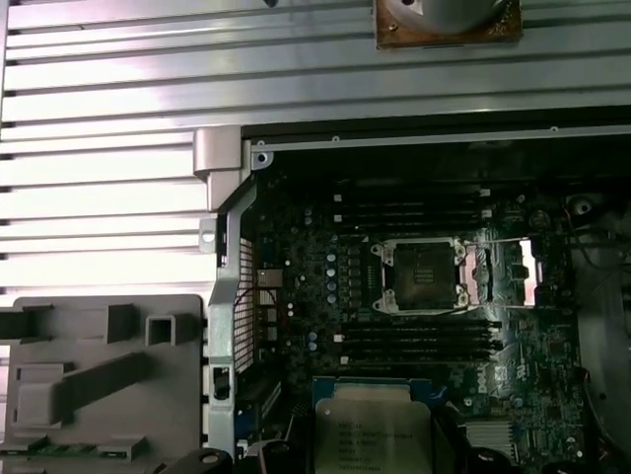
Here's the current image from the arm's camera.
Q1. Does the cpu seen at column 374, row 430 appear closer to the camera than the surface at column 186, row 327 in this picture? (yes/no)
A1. yes

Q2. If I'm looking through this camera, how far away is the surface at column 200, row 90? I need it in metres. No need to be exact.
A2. 0.45 m

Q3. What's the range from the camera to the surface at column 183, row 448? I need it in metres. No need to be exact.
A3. 0.40 m

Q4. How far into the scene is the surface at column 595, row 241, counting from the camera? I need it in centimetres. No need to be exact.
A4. 39 cm

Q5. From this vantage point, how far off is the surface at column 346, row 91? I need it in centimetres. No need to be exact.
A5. 43 cm

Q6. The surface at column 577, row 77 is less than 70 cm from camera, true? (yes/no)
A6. yes

